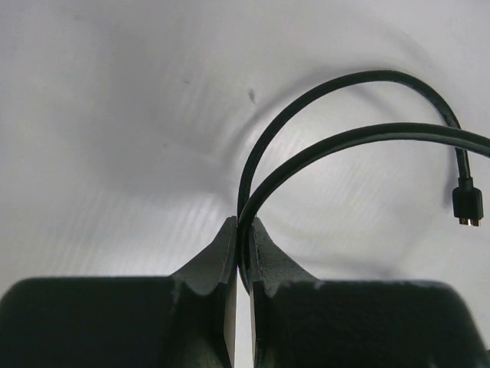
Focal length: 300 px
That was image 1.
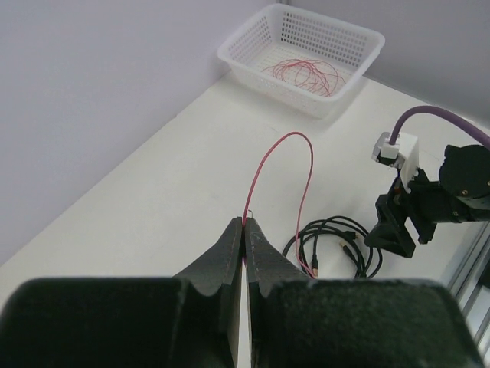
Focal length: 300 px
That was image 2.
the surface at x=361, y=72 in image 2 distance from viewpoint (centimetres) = 65.8
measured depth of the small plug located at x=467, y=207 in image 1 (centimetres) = 18.9
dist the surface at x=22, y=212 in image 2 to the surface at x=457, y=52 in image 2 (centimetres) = 103.5
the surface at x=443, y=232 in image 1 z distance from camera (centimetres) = 21.2
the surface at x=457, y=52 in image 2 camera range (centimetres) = 65.0
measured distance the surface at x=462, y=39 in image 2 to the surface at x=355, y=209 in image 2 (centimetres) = 44.8
